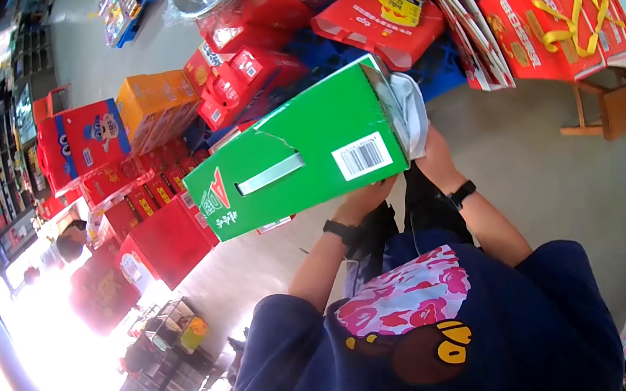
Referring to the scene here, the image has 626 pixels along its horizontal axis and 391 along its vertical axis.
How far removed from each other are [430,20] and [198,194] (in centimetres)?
87.5

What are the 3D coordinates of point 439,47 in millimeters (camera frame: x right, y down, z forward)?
(486, -601, 818)

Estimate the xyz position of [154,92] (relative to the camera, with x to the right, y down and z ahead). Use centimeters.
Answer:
(-66.7, -41.2, 85.6)

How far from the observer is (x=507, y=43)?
50.7 cm

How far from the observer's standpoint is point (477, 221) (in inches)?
14.53

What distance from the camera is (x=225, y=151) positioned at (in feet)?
1.097

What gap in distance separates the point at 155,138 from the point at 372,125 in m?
1.166

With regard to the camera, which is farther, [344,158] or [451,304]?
[344,158]

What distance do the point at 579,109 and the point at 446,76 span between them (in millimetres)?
653

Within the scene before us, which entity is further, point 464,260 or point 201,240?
point 201,240

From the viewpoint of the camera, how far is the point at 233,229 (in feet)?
1.287

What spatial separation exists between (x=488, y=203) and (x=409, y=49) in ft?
1.575

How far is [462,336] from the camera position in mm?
169

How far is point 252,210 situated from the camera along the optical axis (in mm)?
363

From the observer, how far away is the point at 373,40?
620 mm

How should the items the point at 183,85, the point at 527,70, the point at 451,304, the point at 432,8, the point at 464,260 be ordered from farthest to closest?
the point at 183,85 > the point at 432,8 > the point at 527,70 > the point at 464,260 > the point at 451,304

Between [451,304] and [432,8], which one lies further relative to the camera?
[432,8]

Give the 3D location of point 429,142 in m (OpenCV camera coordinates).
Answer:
(0.205, -0.096, 0.420)

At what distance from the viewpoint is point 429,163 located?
16.23 inches

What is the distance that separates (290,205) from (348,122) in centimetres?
13.3

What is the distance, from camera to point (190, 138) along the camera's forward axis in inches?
56.99

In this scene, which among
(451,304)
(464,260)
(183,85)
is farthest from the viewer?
(183,85)

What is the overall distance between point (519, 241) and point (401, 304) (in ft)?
0.833
